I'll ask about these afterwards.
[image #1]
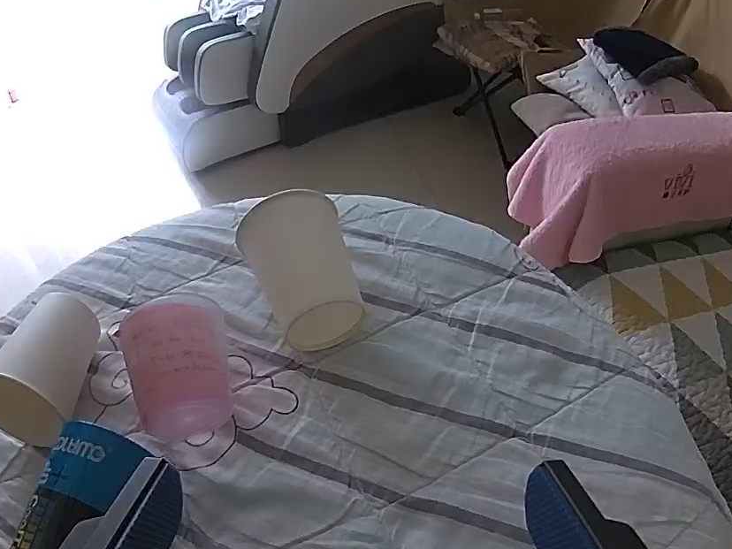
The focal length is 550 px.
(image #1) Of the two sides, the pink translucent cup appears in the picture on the left.
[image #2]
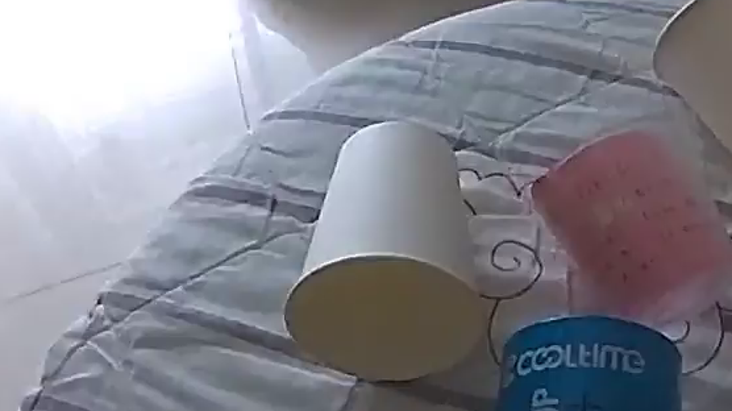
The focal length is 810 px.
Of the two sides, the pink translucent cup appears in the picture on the right.
